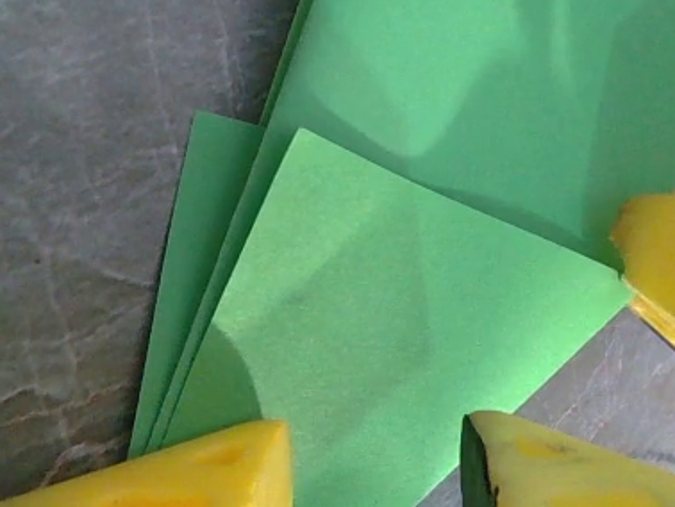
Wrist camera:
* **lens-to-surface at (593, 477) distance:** 73 millimetres
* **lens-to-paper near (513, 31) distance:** 113 millimetres
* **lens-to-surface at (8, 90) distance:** 69 millimetres
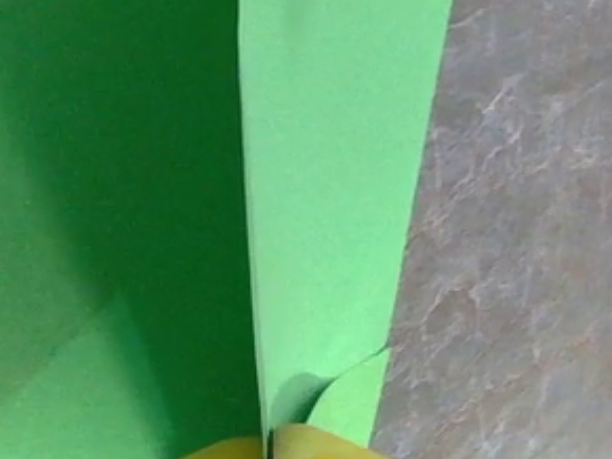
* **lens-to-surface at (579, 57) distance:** 207 millimetres
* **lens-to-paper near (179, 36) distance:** 107 millimetres
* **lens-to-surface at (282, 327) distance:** 144 millimetres
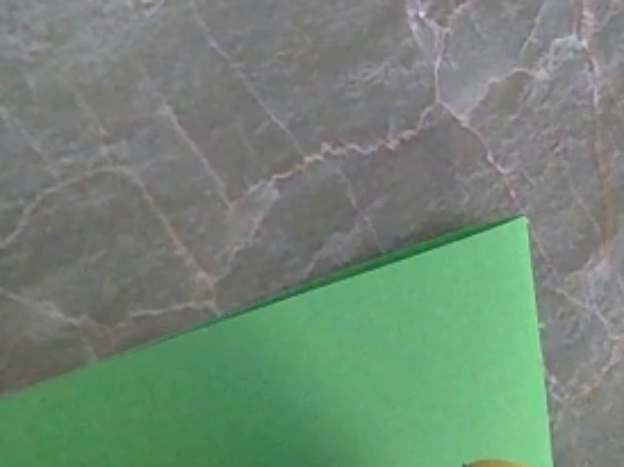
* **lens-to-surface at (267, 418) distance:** 100 millimetres
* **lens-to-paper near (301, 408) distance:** 103 millimetres
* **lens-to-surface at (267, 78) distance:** 98 millimetres
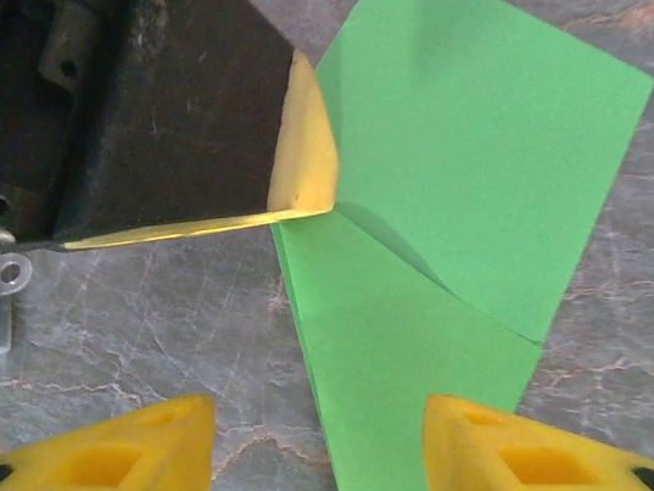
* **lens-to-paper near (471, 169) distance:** 158 millimetres
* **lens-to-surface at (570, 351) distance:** 139 millimetres
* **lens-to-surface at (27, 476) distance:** 62 millimetres
